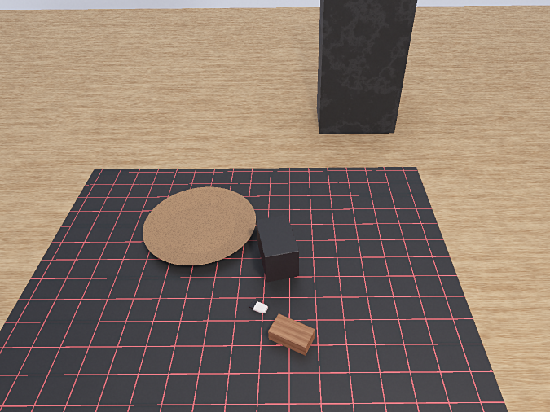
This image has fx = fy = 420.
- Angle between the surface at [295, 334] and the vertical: 90°
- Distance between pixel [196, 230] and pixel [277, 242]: 0.208 m
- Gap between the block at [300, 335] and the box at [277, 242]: 0.086 m
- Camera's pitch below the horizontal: 42°
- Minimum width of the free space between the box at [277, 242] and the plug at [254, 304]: 0.048 m
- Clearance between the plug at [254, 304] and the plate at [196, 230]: 0.108 m
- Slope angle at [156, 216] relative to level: 19°
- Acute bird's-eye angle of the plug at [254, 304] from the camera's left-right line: 26°
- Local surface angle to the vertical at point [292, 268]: 0°
